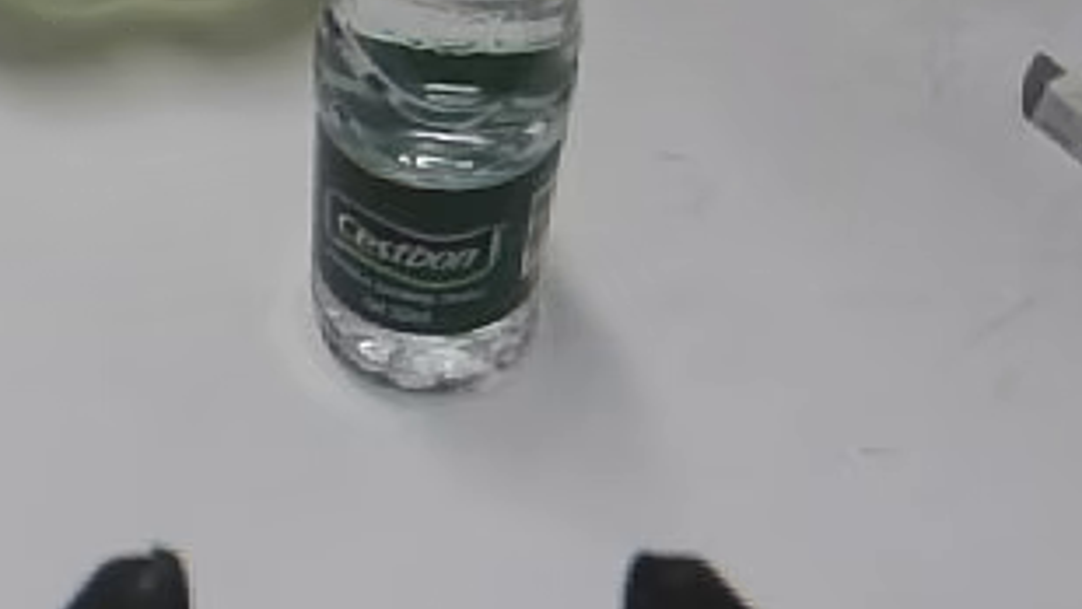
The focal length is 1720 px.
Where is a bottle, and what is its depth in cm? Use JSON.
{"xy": [442, 75], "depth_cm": 35.5}
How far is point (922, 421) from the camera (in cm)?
43.1
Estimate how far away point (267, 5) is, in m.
0.529
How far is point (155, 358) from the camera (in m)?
0.437
